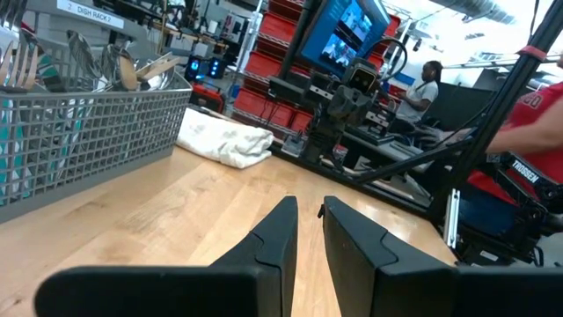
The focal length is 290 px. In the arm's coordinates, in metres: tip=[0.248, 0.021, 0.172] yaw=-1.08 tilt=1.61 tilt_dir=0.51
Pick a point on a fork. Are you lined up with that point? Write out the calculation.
Fork: pixel (18, 84)
Where the gripper would land if lowered straight down: below the image
Gap right in the image ≈ -0.228 m
Gap up in the image ≈ 0.140 m
Image right, in the arm's axes = (cos(yaw), sin(yaw)) = (cos(-1.08), sin(-1.08)) = (0.471, -0.882)
Image up, in the arm's axes = (-sin(yaw), cos(yaw)) = (0.882, 0.471)
Move = gap right · image right + gap up · image up = -0.228 · (0.471, -0.882) + 0.140 · (0.882, 0.471) = (0.016, 0.267) m
Target = tip + move = (0.248, 0.021) + (0.016, 0.267) = (0.264, 0.288) m
Length of the move = √(0.016² + 0.267²) = 0.267 m
Lined up (within 0.02 m)? 0.267 ≥ 0.02, so no
